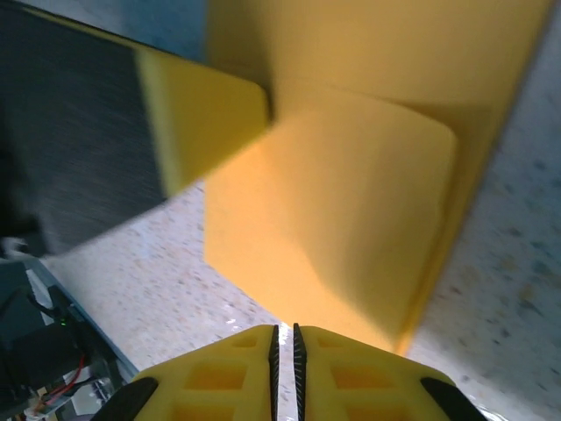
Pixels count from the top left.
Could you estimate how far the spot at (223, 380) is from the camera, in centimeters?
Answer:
6.9cm.
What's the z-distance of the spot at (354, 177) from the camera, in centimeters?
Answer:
9.4cm.
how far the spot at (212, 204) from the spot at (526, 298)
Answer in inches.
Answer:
4.4in.
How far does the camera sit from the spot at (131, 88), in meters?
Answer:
0.074m.
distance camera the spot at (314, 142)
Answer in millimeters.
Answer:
100mm.
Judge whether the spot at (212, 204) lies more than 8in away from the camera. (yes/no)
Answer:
No.
